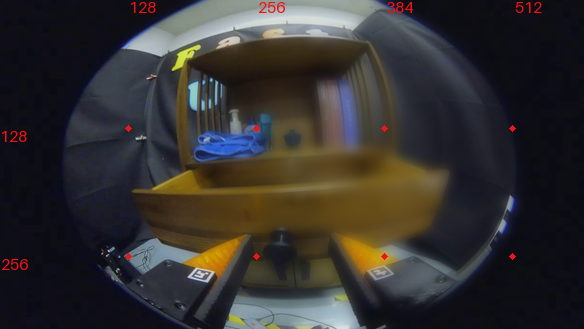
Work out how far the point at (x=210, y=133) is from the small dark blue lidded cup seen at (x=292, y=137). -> 28.8 centimetres
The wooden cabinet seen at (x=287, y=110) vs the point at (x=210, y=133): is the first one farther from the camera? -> yes
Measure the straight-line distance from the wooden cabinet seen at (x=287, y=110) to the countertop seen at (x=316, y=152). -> 38.9 centimetres
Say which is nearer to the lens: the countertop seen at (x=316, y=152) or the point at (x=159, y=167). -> the countertop seen at (x=316, y=152)
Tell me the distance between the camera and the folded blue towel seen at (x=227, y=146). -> 37.0 centimetres
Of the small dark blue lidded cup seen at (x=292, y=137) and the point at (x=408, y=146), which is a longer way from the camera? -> the point at (x=408, y=146)
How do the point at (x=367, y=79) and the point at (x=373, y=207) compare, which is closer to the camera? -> the point at (x=373, y=207)
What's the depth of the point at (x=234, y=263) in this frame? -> 8.2 centimetres
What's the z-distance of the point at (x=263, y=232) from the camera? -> 17.0 centimetres
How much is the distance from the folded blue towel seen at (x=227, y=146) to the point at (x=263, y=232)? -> 27.9 centimetres
